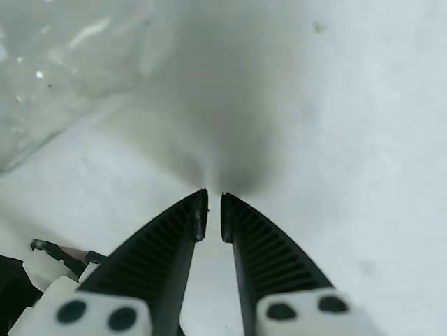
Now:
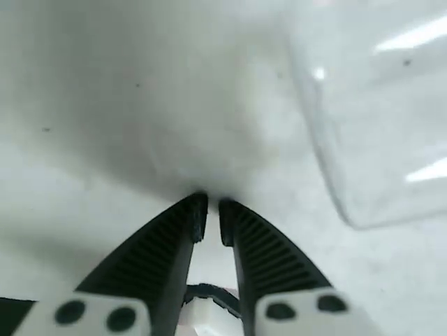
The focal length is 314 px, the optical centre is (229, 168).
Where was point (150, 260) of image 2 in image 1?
on the gripper
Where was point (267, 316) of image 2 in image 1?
on the gripper
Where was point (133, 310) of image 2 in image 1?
on the gripper
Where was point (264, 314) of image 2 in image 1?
on the gripper
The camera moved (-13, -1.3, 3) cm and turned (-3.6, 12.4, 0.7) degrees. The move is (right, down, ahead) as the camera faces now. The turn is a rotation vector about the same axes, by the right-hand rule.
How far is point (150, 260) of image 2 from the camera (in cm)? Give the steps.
In image 1: it moves with the camera, so can't triangulate
Estimated depth: about 9.5 cm
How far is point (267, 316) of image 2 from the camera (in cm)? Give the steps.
In image 1: it moves with the camera, so can't triangulate
Estimated depth: about 7.4 cm
